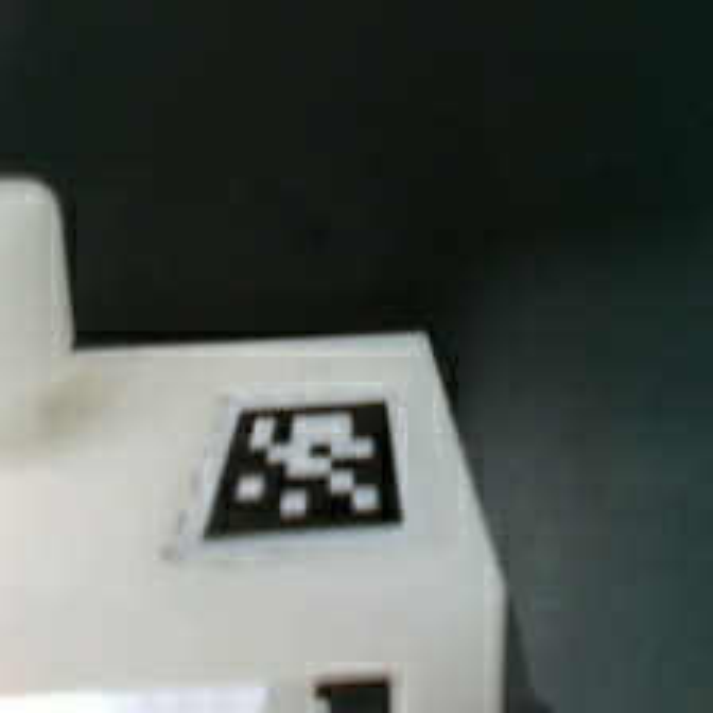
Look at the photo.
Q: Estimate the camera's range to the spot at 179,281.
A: 0.089 m
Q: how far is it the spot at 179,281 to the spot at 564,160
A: 0.069 m
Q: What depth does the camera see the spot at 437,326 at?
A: 0.093 m
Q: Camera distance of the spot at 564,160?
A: 0.089 m
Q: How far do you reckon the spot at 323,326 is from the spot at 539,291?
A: 0.040 m
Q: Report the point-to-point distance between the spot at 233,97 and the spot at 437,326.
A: 0.042 m
